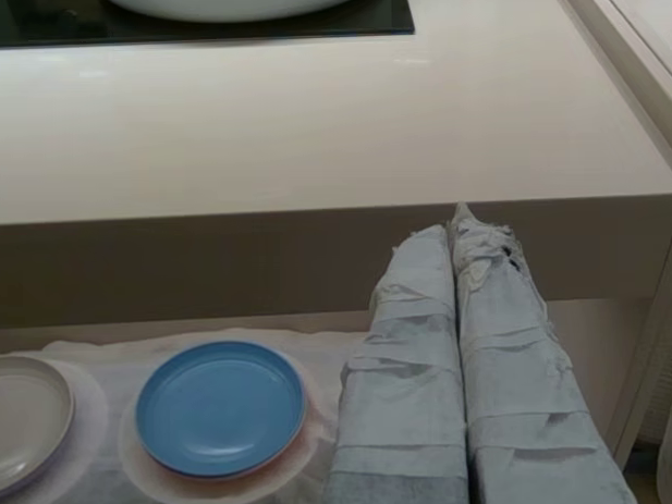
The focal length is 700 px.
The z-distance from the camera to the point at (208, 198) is 18.3 inches.
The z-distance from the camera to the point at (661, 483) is 31.2 inches.
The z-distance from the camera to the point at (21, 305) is 19.5 inches.
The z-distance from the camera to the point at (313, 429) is 31.8 inches.
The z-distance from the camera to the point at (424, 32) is 26.0 inches.
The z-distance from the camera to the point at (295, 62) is 24.4 inches.
